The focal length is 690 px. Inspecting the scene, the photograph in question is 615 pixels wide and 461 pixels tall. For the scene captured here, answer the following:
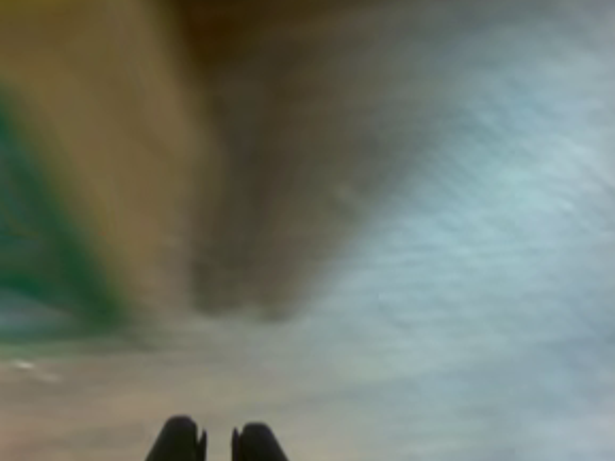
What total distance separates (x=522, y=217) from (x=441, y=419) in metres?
0.045

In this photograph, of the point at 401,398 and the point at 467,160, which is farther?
the point at 401,398

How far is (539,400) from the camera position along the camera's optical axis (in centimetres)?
11.3

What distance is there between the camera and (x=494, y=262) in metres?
0.094

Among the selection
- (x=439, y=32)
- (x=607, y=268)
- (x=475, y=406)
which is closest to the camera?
(x=439, y=32)

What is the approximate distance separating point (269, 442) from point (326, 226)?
0.028m

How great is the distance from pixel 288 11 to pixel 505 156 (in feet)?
0.100

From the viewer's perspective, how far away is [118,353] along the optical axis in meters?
0.114

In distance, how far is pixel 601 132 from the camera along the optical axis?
8.0 centimetres

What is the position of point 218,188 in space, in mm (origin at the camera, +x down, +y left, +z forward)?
(-6, 12, 89)

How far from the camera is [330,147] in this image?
3.29 inches

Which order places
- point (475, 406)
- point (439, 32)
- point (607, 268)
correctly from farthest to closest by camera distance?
point (475, 406) > point (607, 268) > point (439, 32)

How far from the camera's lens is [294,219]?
0.091m

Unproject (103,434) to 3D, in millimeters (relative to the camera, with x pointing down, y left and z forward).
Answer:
(39, 40, 132)

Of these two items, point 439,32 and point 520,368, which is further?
point 520,368

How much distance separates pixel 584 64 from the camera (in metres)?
0.074

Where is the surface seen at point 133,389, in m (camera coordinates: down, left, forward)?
(0.028, 0.031, 0.121)

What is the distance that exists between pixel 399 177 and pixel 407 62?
16mm

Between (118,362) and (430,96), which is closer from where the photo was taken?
(430,96)

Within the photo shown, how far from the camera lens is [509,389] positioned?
0.111 m

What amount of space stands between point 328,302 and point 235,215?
0.020 meters

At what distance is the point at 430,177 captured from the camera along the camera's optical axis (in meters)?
0.085
